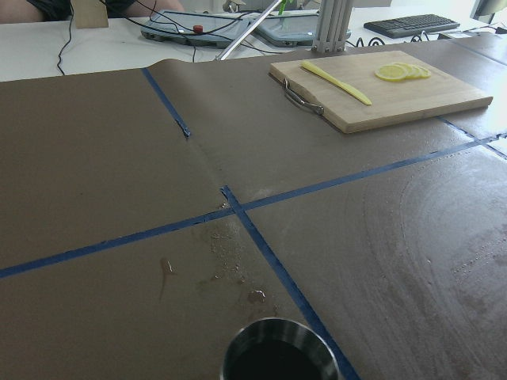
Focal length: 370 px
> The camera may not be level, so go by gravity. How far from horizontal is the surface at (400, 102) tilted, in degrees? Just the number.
0
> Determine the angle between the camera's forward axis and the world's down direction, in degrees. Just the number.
51
